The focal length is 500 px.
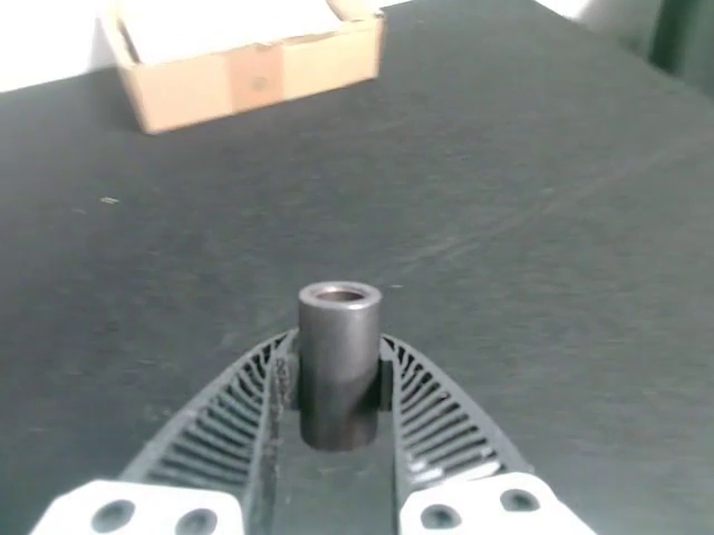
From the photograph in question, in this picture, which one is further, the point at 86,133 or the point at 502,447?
the point at 86,133

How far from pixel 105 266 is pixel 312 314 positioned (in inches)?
8.56

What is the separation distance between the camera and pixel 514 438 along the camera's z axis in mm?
225

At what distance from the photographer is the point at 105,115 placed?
1.244 feet

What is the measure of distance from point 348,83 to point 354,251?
18.4 cm

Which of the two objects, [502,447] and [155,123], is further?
[155,123]

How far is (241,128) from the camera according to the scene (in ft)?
1.22

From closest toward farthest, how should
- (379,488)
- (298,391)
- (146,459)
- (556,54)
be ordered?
1. (146,459)
2. (298,391)
3. (379,488)
4. (556,54)

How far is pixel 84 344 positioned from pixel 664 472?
0.28 metres

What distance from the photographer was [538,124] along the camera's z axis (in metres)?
0.39

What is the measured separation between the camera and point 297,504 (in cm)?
20.6

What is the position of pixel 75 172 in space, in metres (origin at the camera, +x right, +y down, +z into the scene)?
(-0.196, -0.064, 0.337)

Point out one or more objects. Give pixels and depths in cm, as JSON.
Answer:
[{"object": "short dark grey metal sleeve", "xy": [337, 319], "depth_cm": 11.4}]

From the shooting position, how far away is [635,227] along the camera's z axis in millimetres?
314

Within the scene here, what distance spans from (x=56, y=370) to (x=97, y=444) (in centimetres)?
4.8

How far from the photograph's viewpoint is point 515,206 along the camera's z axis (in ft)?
1.06

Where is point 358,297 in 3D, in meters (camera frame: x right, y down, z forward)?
(-0.003, 0.007, 0.126)

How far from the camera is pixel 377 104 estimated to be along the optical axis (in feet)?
1.31
